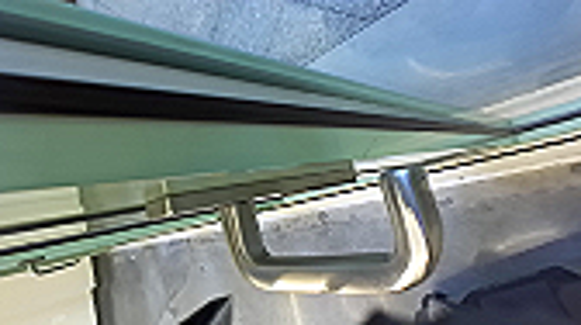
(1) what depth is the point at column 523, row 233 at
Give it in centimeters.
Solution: 95.9
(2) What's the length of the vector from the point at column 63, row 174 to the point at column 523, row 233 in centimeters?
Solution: 118.2
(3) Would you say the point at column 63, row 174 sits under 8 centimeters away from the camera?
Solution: no
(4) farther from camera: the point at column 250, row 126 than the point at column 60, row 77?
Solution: yes
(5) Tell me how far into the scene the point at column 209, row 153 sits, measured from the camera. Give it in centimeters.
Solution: 14.7
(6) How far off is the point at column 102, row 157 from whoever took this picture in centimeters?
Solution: 12.1
